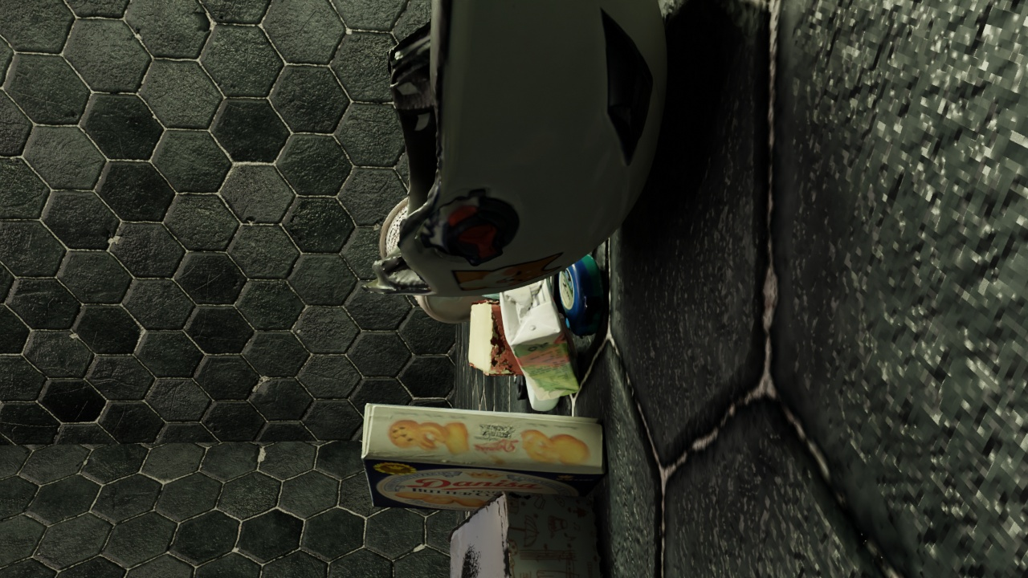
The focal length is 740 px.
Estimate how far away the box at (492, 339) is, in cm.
88.6
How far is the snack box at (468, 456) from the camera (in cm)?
61.8
